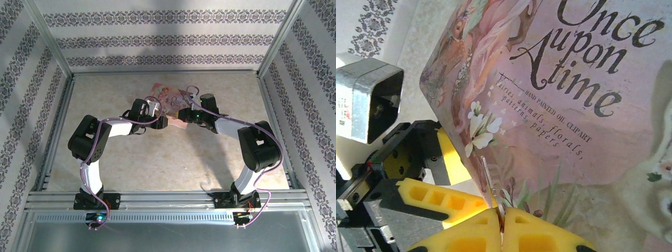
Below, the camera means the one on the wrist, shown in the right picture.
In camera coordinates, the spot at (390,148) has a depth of one hundred sixty-eight millimetres.
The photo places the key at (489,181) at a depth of one hundred twenty millimetres.
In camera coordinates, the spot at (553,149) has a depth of ninety-eight millimetres.
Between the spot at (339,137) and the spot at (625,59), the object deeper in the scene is the spot at (339,137).
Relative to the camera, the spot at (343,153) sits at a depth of one hundred fifty millimetres.
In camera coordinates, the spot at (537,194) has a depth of ninety-eight millimetres.
